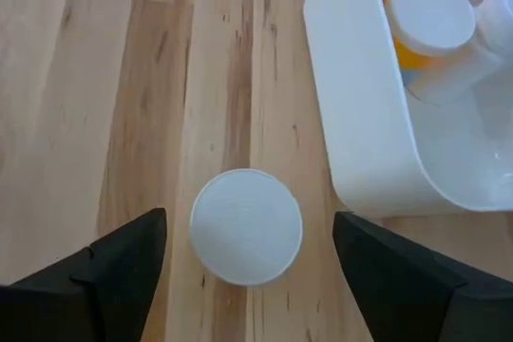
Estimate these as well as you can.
**Question:** After rotating the frame by 180°, which direction from the white cap at pixel (247, 226), left or right, would you look to find the bottle at pixel (498, 44)?
**Answer:** left

**Question:** Say the bottle at pixel (498, 44) is blown leftward. Does it drift toward the edge or the middle of the image?
**Answer:** the middle

**Question:** Moving your eyes upward from the bottom of the picture, which do you hit first: the white cap at pixel (247, 226) or the bottle at pixel (498, 44)?
**Answer:** the white cap

